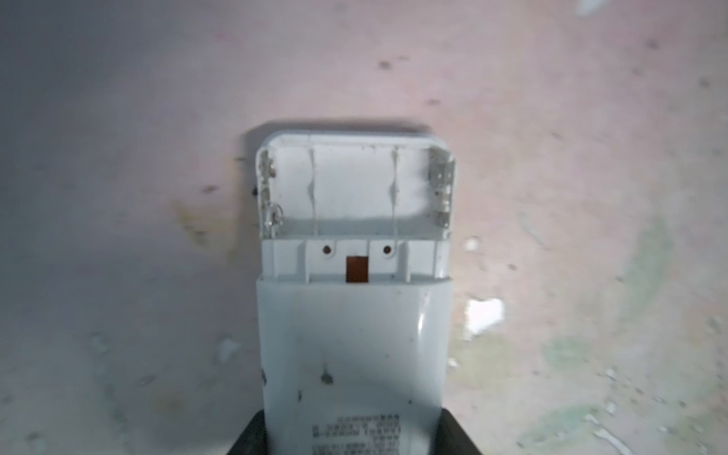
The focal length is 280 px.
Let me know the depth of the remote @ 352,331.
7.4 cm.
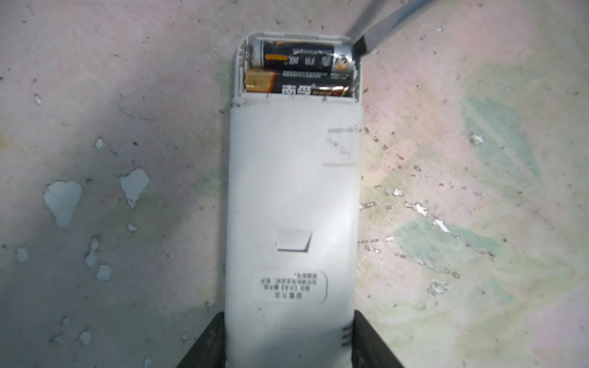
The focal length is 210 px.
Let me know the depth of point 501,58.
9.6 cm.
